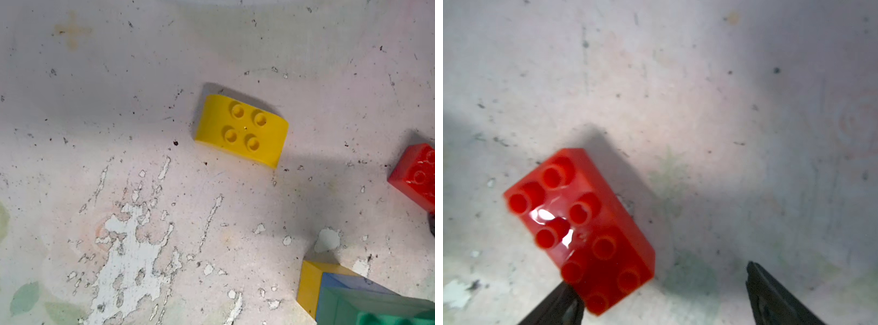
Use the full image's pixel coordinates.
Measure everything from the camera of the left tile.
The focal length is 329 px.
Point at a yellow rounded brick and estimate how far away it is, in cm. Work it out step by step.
Location: (243, 132)
Opposite edges: (200, 114), (284, 144)
Apparent span = sqrt((284 - 200)^2 + (144 - 114)^2) = 89 px
True span: about 6.1 cm
Depth = focal length * true span / apparent span = 329 * 6.1 / 89 = 22.5 cm
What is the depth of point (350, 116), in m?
0.250
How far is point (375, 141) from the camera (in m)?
0.254
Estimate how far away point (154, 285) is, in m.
0.242
